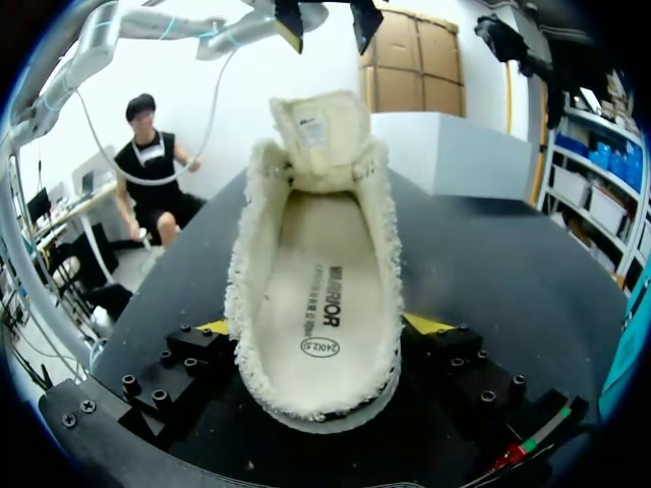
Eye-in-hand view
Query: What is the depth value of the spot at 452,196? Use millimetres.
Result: 327 mm
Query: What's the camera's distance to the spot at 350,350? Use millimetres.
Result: 86 mm
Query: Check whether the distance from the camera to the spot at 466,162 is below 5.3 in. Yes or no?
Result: no
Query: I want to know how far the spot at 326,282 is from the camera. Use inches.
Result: 4.7 in
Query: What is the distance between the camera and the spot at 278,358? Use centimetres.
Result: 8.2 cm
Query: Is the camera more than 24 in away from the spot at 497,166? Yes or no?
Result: no
